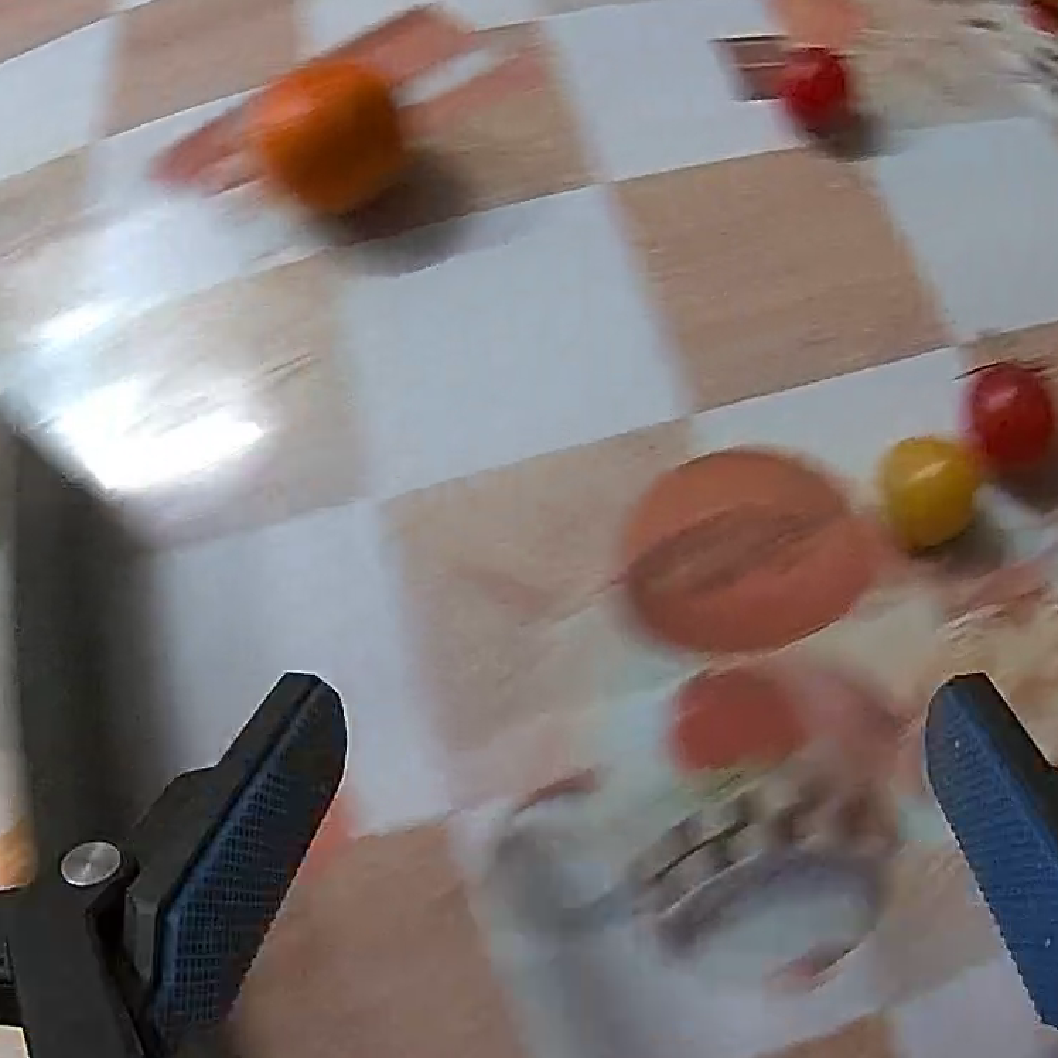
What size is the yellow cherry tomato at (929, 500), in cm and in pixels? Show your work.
Real span: about 2.2 cm
Edges: (929, 437), (929, 548)
Apparent span = 548 - 437 = 111 px
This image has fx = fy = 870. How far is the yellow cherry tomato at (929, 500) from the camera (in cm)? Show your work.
Depth = focal length * real span / apparent span = 870 * 2.2 / 111 = 17.2 cm
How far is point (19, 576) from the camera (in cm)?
13.1
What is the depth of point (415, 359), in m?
0.184
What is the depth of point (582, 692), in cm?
16.0
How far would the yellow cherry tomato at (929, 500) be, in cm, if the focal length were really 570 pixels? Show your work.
Depth = focal length * real span / apparent span = 570 * 2.2 / 111 = 11.3 cm
